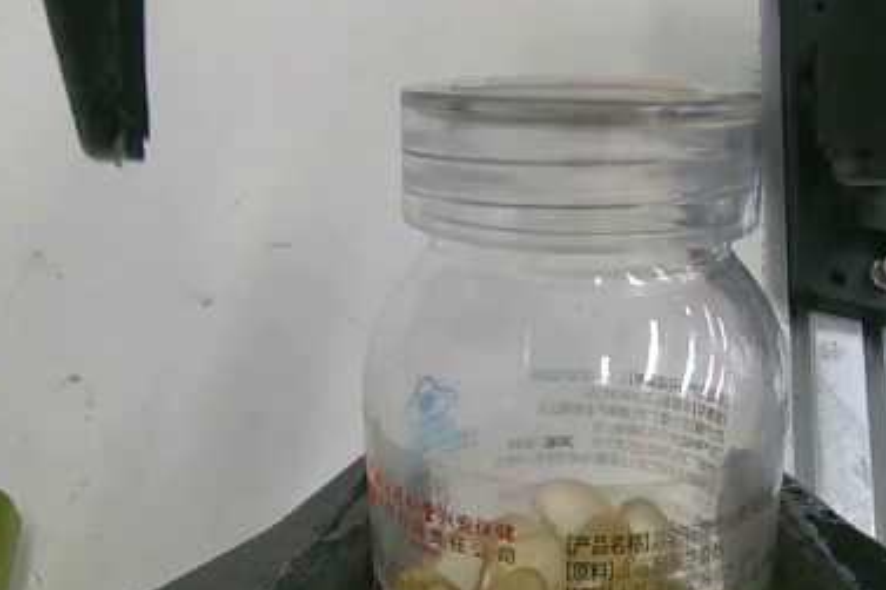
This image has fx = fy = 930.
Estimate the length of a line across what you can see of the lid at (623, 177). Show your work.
Real size: about 3.6 cm
Edges: (403, 171), (757, 182)
Apparent size = sqrt((757 - 403)^2 + (182 - 171)^2) = 354 px
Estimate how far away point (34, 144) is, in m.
0.290
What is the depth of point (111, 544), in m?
0.247
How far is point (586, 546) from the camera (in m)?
0.092
